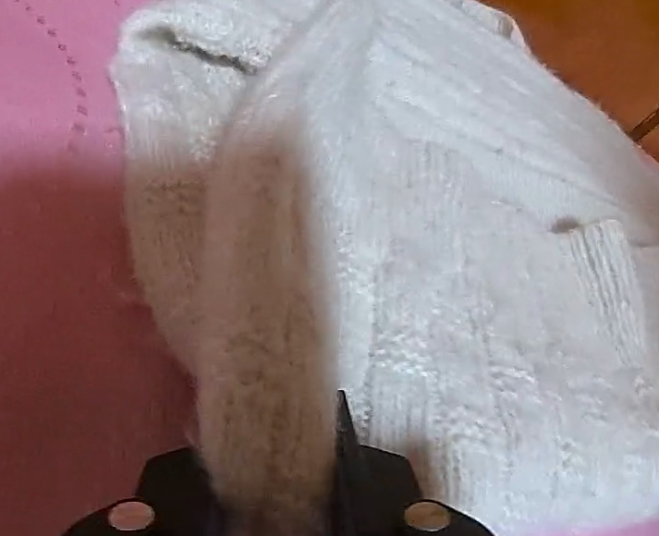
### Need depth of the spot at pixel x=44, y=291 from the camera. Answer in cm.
12.3

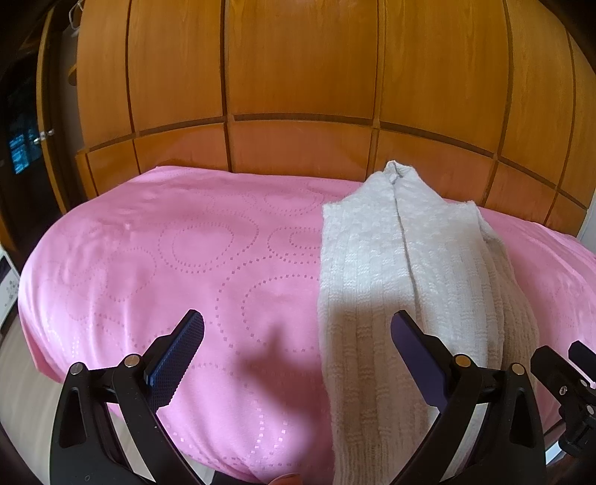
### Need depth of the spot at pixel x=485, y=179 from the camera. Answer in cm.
42.4

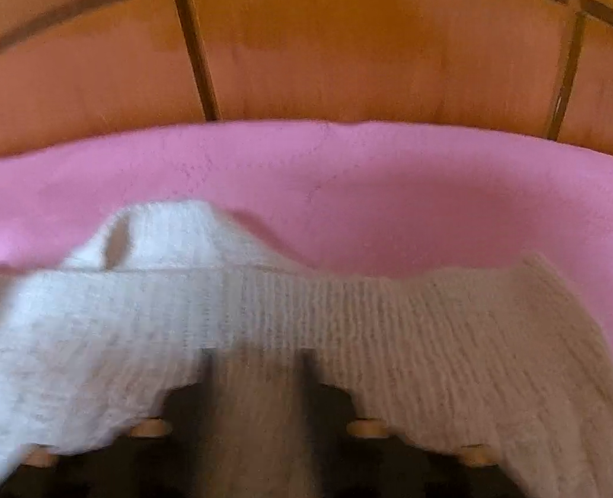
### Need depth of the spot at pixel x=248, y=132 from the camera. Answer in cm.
32.4

